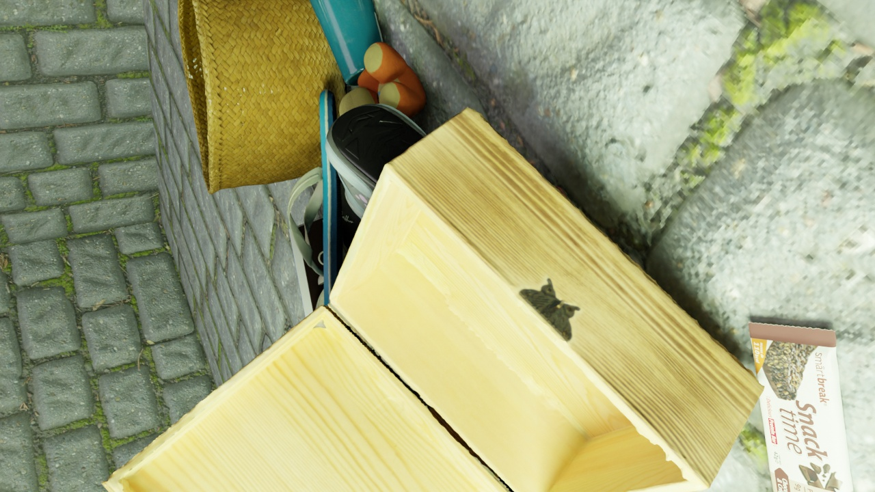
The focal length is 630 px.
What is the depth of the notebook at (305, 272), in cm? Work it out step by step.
Opposite edges: (303, 225), (304, 314)
Physical size parallel to the image plane ≈ 14.6 cm
Size in the image = √((304 - 303)² + (314 - 225)²) = 89 px
Depth = focal length × physical size / size in the image = 630 × 14.6 / 89 = 103.3 cm
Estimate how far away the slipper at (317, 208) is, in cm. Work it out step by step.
Opposite edges: (319, 95), (319, 306)
Physical size parallel to the image plane ≈ 27.4 cm
Size in the image = 306 - 95 = 211 px
Depth = focal length × physical size / size in the image = 630 × 27.4 / 211 = 81.8 cm
